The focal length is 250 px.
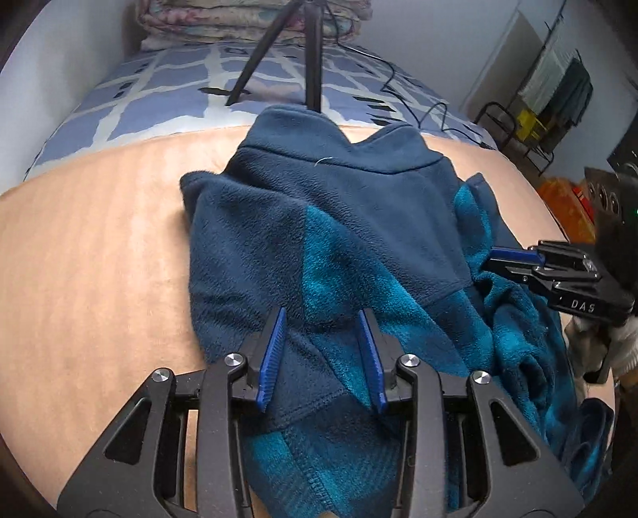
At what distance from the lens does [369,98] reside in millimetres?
383

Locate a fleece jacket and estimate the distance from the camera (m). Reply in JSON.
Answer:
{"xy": [359, 222], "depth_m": 0.137}

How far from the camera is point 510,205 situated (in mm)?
285

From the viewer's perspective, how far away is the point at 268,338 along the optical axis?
86 mm

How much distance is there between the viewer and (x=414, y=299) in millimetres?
123

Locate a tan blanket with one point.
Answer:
(99, 259)

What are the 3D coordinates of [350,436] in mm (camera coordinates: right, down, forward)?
(13, 70, 74)

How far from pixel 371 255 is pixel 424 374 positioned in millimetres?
62

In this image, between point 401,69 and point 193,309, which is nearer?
point 193,309

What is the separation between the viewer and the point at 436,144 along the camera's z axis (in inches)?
11.96

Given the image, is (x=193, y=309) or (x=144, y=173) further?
(x=144, y=173)

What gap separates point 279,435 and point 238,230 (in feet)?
0.30

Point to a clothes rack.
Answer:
(558, 87)

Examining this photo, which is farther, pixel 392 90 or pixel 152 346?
pixel 392 90

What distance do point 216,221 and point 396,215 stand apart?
0.11 m

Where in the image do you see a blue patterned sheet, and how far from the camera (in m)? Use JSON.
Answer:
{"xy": [139, 99], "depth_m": 0.233}

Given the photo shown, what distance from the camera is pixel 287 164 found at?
0.15 metres

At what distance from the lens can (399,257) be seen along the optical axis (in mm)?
133

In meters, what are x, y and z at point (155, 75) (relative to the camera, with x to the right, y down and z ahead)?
(-0.304, -0.335, 0.292)

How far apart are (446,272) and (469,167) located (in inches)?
10.04

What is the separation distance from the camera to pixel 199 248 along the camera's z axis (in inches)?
4.30
